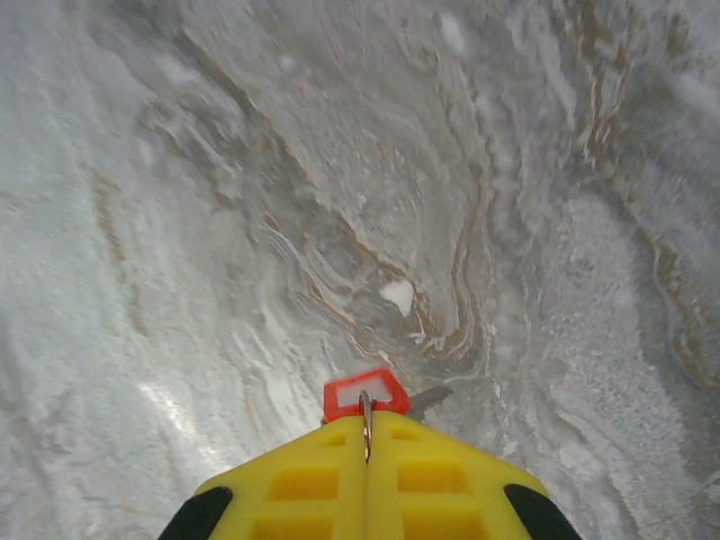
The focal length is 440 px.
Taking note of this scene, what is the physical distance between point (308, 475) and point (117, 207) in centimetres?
28.7

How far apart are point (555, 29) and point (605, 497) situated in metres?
0.28

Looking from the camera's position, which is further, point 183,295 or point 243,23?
point 243,23

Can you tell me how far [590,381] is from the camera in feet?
0.80

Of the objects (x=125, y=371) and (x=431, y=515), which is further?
(x=125, y=371)

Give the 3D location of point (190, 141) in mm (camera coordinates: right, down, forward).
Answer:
(-117, -89, 301)

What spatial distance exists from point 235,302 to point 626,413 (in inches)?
9.21

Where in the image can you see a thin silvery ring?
[366, 425]

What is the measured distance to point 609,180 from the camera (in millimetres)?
261

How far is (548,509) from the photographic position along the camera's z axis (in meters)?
0.06

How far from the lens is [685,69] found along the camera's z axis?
268 mm

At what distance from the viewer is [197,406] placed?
267 millimetres

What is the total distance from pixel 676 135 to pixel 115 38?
38.9 centimetres

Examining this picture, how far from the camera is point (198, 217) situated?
0.29 metres

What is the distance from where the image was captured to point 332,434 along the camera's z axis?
8.1 cm

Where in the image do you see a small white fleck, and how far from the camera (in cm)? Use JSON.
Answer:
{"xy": [396, 295], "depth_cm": 26.4}

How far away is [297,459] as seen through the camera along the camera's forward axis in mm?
72

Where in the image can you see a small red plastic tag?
(366,392)

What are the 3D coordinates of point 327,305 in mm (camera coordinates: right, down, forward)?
(-20, 21, 268)

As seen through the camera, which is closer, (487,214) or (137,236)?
(487,214)
